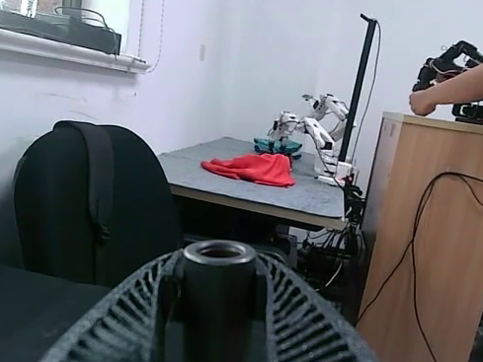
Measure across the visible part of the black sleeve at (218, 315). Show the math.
Real size ≈ 2.1 cm
Edges: (181, 315), (255, 315)
Size in the image = 255 - 181 = 74 px
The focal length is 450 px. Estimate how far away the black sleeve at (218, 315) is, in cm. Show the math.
Distance = focal length * real size / size in the image = 450 * 2.1 / 74 = 12.8 cm
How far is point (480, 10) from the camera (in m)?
1.659
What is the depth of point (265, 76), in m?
1.894
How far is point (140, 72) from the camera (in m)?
1.132
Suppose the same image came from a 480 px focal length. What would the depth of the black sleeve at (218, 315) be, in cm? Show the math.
Distance = focal length * real size / size in the image = 480 * 2.1 / 74 = 13.6 cm
